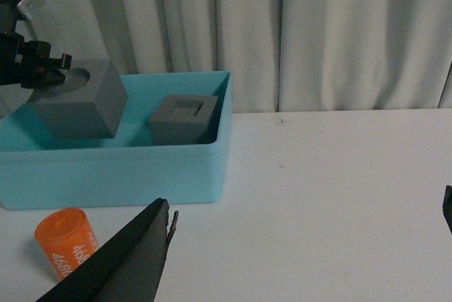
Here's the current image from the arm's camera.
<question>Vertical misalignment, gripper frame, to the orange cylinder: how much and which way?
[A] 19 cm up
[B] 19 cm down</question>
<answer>B</answer>
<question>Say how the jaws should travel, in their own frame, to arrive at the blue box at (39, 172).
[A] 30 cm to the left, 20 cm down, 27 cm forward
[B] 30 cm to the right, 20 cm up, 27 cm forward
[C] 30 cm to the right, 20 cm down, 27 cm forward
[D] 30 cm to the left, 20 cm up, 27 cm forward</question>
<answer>A</answer>
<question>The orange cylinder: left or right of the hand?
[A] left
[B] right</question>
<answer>A</answer>
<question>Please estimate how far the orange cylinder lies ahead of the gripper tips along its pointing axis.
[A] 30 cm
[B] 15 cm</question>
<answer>B</answer>
